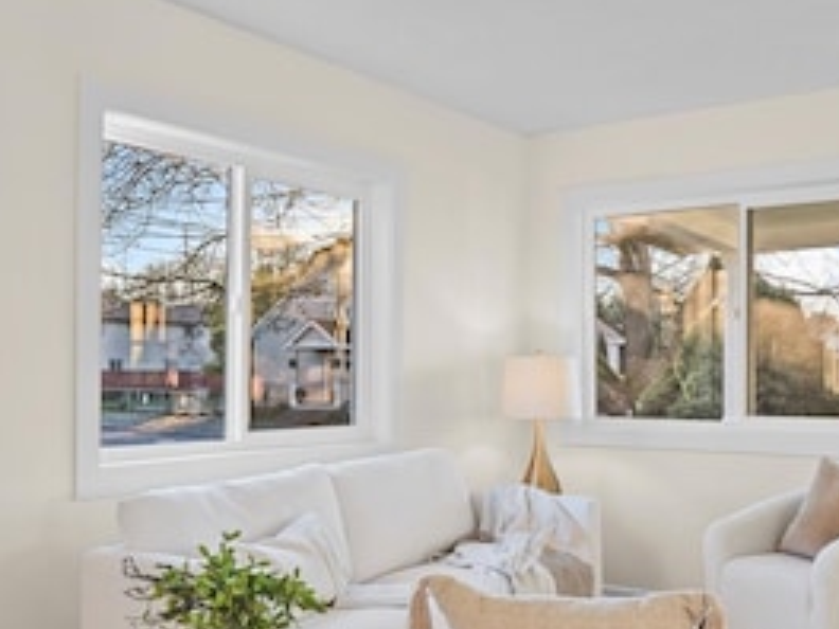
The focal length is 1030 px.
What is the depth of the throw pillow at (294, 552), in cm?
322.5
